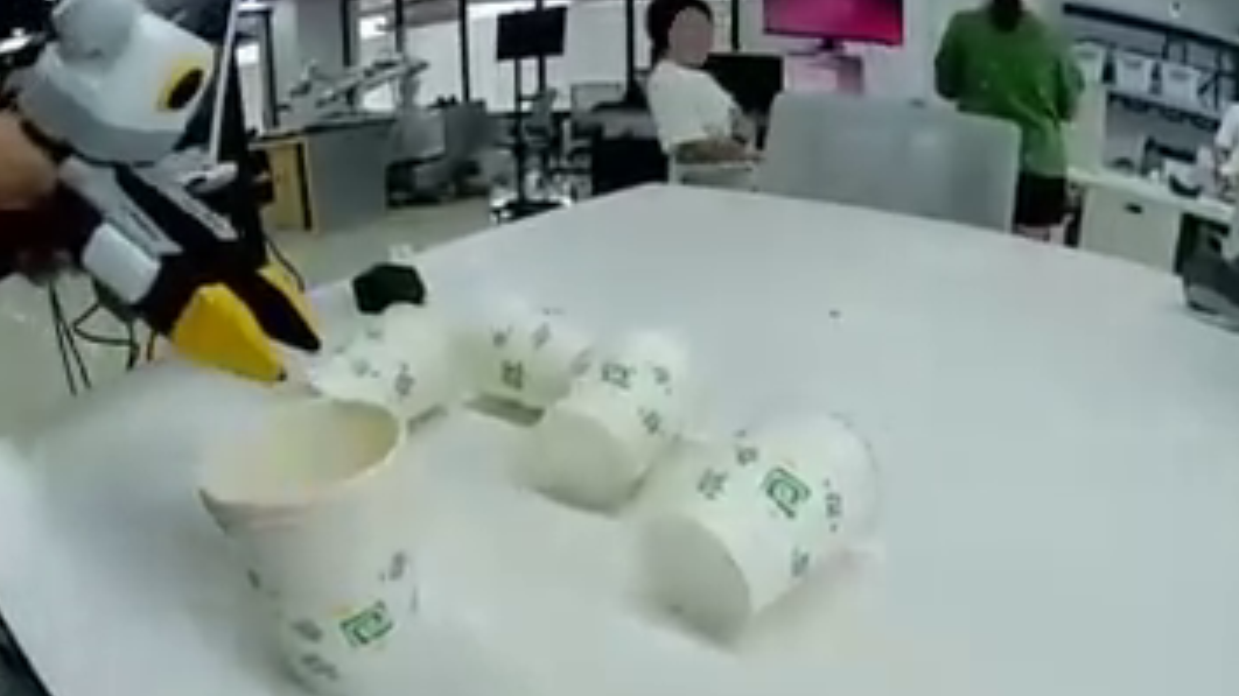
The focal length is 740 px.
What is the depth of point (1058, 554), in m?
0.310
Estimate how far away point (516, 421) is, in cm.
44.3
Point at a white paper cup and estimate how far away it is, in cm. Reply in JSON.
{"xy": [593, 449], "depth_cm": 33.7}
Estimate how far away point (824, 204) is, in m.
1.136
